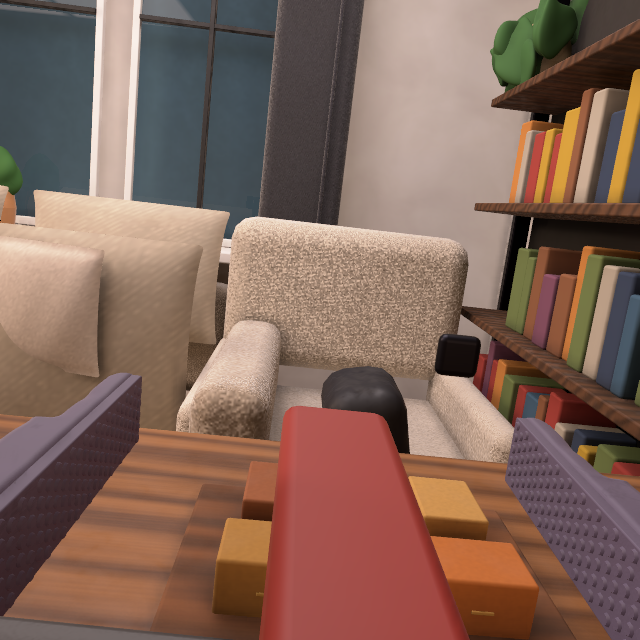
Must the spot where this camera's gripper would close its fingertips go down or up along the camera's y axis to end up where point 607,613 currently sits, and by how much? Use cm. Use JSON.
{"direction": "down", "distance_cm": 2.9}

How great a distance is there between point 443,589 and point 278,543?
0.042m

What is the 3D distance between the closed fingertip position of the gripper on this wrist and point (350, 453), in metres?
0.013

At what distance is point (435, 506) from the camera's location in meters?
0.539

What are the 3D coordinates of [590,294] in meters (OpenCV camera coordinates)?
(0.626, -0.059, 1.361)

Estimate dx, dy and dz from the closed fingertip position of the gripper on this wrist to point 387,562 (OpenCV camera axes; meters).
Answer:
(0.014, 0.022, -0.060)

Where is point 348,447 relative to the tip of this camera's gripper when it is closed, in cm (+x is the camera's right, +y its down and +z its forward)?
(0.8, 0.8, 0.7)

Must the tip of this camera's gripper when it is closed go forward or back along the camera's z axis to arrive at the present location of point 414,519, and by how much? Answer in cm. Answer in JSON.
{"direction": "back", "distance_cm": 3.7}

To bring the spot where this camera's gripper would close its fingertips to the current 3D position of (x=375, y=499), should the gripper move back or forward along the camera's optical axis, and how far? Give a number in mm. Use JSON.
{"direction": "back", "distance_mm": 29}

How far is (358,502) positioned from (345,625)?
0.053 m

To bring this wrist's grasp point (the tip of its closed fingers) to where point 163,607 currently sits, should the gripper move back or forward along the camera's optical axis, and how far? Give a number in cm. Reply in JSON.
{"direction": "forward", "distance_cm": 22.7}

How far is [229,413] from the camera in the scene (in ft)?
4.199

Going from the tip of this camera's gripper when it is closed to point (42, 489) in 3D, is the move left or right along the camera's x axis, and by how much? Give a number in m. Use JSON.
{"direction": "left", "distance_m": 0.063}

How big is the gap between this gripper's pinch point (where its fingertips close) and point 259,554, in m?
0.271

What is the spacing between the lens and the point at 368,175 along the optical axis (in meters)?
2.683

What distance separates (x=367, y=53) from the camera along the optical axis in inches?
101.64

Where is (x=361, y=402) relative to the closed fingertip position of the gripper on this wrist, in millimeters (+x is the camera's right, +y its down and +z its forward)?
(69, 103, 802)

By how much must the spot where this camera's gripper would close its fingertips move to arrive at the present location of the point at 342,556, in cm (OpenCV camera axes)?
(0.3, 2.1, -5.9)

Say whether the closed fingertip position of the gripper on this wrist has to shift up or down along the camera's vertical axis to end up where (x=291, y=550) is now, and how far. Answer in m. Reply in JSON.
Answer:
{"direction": "down", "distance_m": 0.019}

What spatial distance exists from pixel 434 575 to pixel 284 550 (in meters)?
0.037
